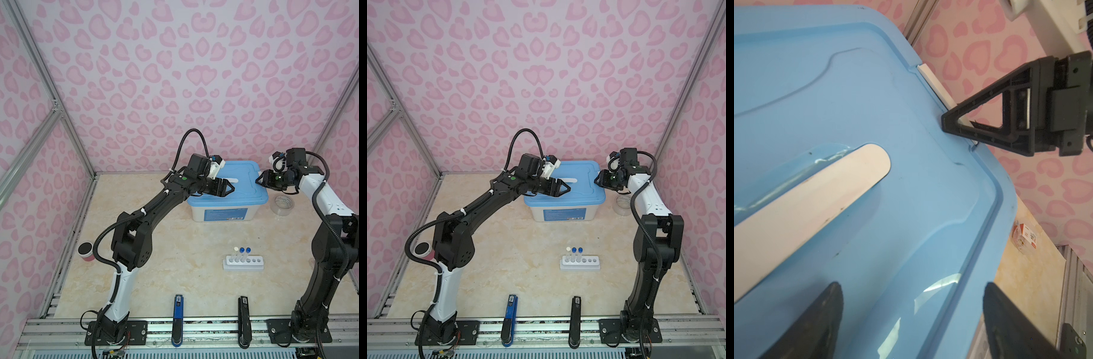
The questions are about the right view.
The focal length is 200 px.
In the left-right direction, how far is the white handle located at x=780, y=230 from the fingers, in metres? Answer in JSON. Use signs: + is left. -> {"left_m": 0.060}
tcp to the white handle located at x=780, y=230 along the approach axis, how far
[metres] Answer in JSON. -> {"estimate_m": 0.013}
